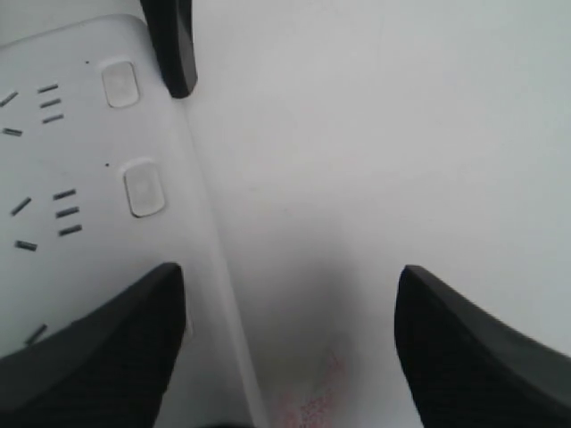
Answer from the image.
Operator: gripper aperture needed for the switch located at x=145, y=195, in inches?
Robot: Around 0.4 in across.
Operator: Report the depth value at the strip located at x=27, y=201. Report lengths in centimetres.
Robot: It's about 14.6 cm away.
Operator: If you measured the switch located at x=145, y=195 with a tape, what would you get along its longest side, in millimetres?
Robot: Approximately 18 mm.
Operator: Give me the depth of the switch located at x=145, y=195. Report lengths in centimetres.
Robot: It's about 14.5 cm away.
